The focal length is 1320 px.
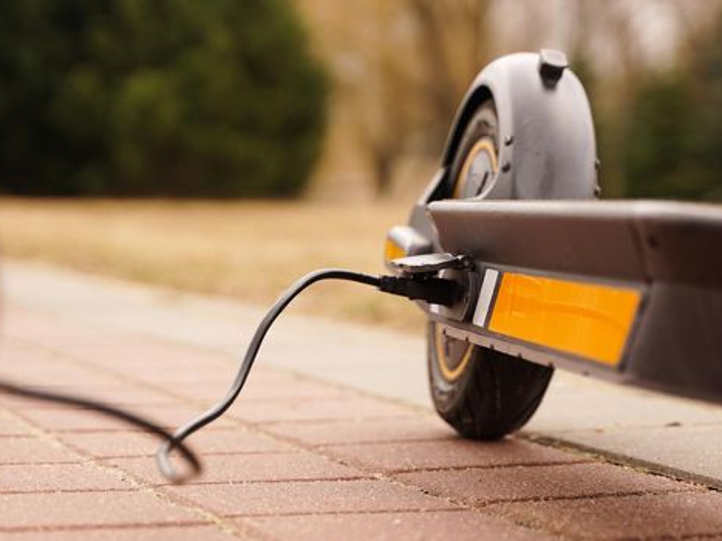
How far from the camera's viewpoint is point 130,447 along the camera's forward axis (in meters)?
2.68

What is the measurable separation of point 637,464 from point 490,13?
20.1 metres

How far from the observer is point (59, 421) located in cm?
297

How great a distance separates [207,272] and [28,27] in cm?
1285

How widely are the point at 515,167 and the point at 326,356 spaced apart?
191 cm

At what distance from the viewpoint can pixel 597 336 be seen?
1.74m

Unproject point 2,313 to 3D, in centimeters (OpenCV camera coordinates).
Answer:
(-150, 18, 552)

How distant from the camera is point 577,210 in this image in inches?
69.8

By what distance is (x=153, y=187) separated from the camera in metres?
20.0

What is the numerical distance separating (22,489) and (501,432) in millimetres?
1011

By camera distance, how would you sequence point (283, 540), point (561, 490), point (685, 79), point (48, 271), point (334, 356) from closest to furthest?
point (283, 540) < point (561, 490) < point (334, 356) < point (48, 271) < point (685, 79)

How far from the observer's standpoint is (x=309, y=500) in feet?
7.42

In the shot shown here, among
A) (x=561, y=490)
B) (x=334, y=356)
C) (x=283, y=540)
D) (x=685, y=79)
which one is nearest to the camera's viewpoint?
(x=283, y=540)

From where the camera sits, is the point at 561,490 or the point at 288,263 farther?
the point at 288,263

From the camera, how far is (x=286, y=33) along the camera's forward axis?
19968 millimetres

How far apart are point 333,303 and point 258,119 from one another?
45.8 ft

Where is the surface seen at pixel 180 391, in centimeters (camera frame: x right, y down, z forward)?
(-48, 32, 351)

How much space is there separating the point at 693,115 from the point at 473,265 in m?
16.3

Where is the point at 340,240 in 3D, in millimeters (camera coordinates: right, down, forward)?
(-175, -262, 11476)

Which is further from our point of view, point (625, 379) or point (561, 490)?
point (561, 490)

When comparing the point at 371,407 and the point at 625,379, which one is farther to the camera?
the point at 371,407

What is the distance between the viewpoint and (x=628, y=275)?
5.47ft

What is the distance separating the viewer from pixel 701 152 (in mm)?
17612
